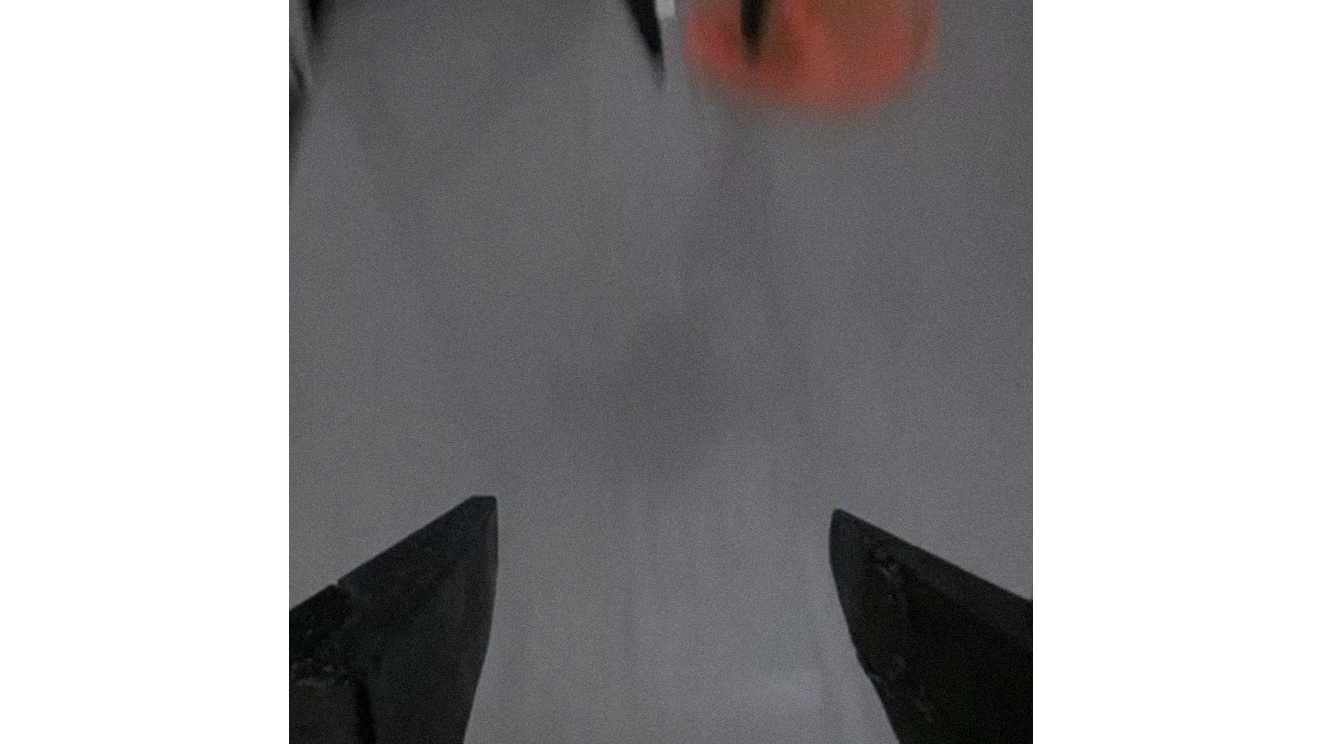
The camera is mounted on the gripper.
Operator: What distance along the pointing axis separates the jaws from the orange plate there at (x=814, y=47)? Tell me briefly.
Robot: Estimated 40.6 cm.
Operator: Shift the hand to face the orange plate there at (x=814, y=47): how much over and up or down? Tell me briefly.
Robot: Adjust 13.4 cm to the right and 10.7 cm up.
